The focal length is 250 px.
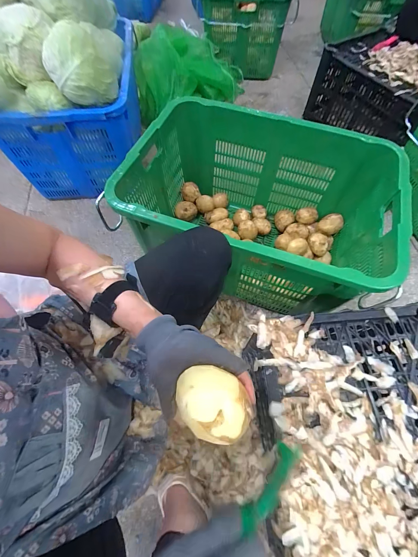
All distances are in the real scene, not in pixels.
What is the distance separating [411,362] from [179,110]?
900mm

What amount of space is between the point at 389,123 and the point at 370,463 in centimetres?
127.7

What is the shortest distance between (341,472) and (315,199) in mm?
806

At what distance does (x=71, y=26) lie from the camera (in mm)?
693

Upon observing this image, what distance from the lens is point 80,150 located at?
2.802 ft

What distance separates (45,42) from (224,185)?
658mm

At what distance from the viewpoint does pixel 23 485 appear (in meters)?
0.273

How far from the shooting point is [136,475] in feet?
1.368

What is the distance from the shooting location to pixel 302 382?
1.520 ft

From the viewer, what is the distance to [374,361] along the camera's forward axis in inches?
19.19

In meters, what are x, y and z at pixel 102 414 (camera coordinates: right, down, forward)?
(-0.161, 0.205, 0.377)

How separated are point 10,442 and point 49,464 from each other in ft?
0.309

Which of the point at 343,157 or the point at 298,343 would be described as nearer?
the point at 298,343

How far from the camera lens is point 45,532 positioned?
0.303 m

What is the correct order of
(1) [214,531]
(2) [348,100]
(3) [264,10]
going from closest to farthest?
(1) [214,531], (2) [348,100], (3) [264,10]

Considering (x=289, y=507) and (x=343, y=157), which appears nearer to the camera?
(x=289, y=507)

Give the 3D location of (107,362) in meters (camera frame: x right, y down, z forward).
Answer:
(-0.168, 0.139, 0.413)

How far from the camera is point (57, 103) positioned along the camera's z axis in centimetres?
72.9

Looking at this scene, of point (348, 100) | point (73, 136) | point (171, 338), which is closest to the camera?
point (171, 338)

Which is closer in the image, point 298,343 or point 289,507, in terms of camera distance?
point 289,507

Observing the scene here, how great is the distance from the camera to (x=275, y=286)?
0.645 meters

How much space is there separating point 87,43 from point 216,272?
74.5 cm

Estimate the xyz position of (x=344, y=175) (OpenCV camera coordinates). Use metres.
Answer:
(0.431, -0.326, 0.794)
